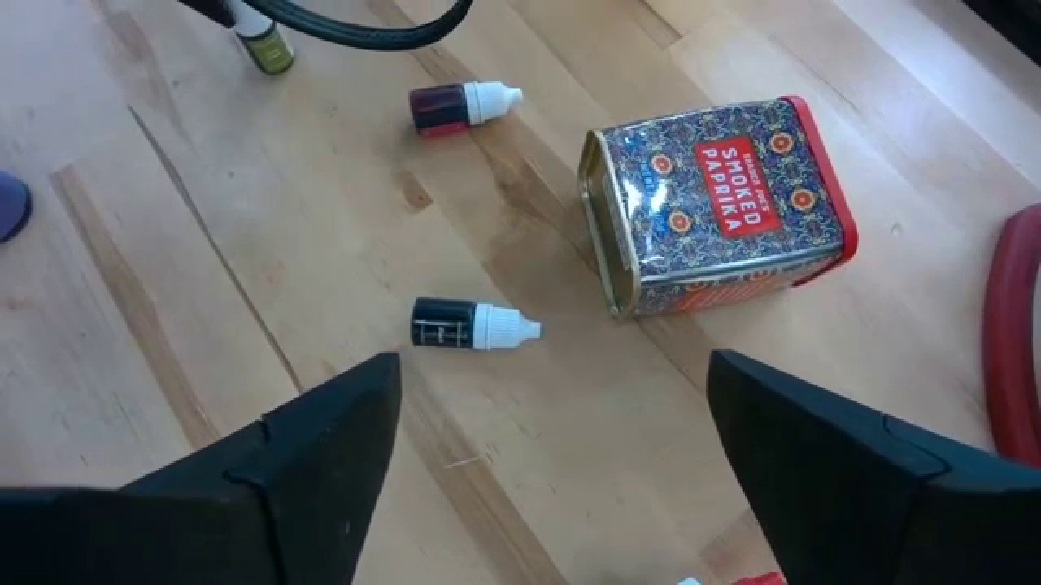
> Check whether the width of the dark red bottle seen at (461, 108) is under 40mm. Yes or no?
yes
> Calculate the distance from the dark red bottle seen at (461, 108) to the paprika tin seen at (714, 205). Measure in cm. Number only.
11.3
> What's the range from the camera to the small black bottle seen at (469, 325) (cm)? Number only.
19.7
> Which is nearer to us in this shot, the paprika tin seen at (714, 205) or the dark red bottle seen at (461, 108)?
paprika tin
